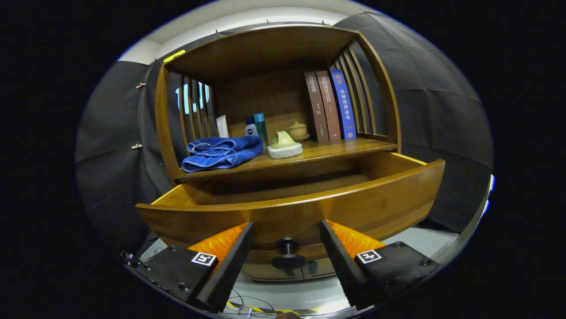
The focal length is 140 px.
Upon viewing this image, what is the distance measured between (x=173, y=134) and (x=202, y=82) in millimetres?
618

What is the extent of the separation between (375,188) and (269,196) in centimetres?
28.2

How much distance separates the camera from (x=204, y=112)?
438 mm

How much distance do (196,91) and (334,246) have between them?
1.921 ft

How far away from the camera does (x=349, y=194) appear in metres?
0.144

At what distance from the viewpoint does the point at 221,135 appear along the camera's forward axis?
0.505 meters

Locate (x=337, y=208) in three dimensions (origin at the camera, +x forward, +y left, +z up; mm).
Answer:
(147, -56, -54)

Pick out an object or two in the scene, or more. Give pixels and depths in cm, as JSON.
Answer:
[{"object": "countertop", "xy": [323, 153], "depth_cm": 29.0}, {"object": "folded blue towel", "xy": [221, 153], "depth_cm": 30.6}, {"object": "white sponge-like block", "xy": [284, 145], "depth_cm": 29.9}, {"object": "lidded cup", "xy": [297, 130], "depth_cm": 47.9}]

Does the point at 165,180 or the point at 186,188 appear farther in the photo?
the point at 165,180

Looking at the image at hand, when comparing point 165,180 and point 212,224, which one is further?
point 165,180

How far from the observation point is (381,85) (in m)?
0.226

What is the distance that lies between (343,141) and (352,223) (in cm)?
29.8

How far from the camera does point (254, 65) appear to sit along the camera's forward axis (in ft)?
1.326

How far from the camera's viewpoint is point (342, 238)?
10.0cm

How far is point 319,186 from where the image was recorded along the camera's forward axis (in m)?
0.382

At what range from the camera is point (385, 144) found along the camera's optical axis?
10.66 inches

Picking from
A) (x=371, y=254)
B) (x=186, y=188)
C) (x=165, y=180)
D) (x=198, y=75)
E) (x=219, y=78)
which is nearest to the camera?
(x=371, y=254)

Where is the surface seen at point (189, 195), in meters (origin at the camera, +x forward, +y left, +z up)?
(0.296, 0.242, -0.086)
